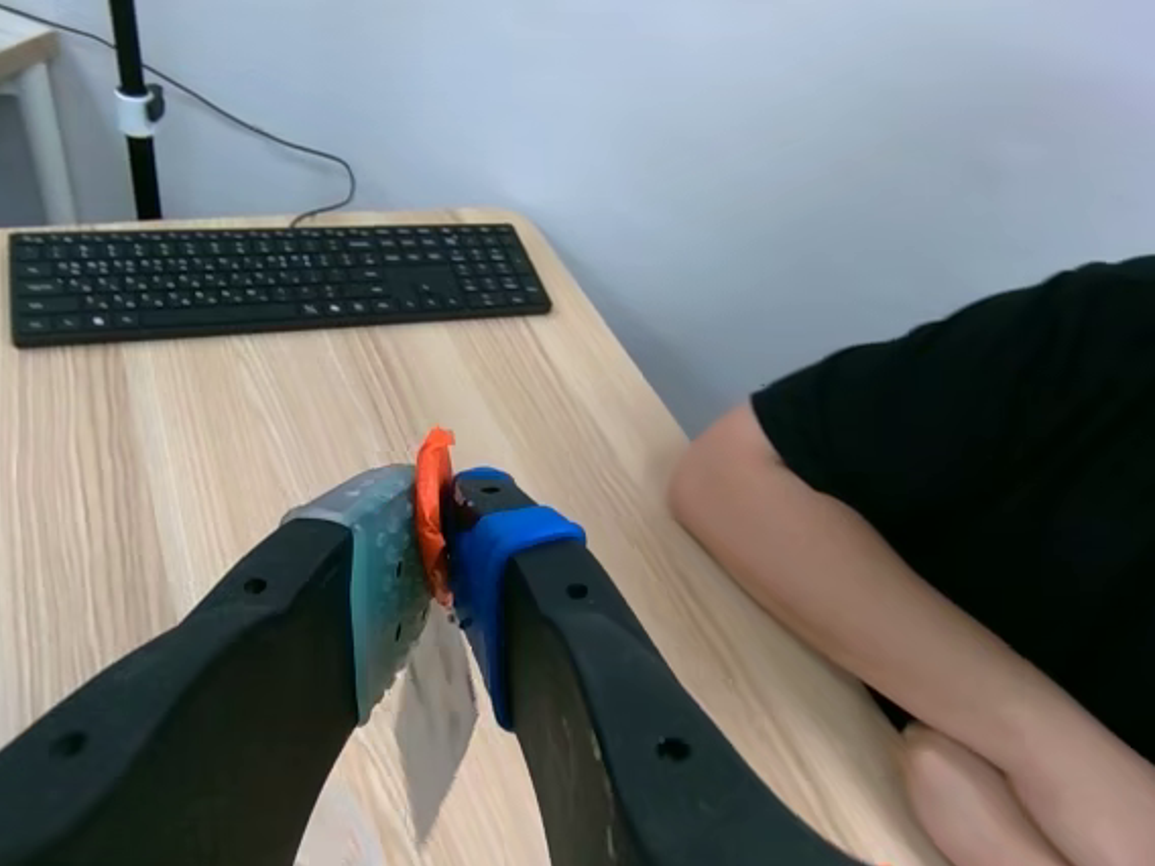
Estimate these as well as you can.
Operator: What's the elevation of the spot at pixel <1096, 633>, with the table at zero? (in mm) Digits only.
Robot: 120
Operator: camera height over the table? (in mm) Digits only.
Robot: 422
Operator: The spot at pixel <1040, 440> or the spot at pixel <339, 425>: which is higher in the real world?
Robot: spot at pixel <1040, 440>
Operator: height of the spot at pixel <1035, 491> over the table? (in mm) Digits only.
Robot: 152
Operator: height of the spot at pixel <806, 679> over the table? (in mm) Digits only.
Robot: 0
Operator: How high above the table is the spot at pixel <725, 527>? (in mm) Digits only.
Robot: 41
